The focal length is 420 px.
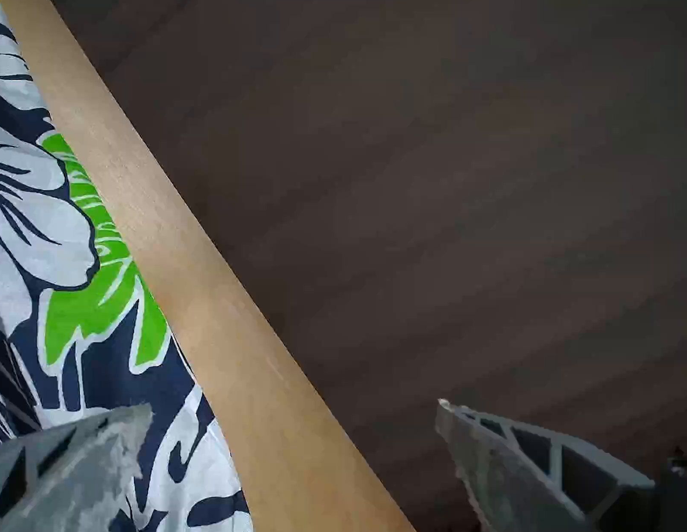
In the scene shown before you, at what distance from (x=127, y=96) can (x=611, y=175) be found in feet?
3.31

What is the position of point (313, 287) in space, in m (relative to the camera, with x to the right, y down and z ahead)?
(-0.066, 0.046, 0.960)

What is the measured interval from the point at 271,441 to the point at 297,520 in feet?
0.22

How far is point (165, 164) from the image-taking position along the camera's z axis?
2.823ft

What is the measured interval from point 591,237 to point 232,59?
2.716ft

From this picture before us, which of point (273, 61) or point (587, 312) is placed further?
point (587, 312)

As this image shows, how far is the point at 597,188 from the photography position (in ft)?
2.83

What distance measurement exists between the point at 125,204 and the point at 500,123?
748 mm

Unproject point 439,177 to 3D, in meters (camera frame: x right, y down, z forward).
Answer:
(0.197, -0.182, 0.867)

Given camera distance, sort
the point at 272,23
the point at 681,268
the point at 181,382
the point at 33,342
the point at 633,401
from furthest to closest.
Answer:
the point at 633,401 → the point at 681,268 → the point at 272,23 → the point at 181,382 → the point at 33,342

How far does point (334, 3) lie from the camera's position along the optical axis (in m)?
0.75

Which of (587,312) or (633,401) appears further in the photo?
(633,401)

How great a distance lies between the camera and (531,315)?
97.0 centimetres

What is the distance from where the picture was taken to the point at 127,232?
0.28m

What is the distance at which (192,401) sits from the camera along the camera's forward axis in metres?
0.21

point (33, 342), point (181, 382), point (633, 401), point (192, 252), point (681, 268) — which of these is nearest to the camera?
point (33, 342)

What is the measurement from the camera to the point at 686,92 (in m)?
0.79

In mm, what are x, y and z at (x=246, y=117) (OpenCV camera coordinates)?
(-190, -301, 827)

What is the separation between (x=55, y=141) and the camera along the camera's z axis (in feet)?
0.72

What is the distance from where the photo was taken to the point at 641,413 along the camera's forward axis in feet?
3.54

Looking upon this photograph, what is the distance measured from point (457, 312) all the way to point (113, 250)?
0.86 m

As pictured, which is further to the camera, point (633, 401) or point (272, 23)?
point (633, 401)

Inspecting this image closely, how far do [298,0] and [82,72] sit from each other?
56.2 cm
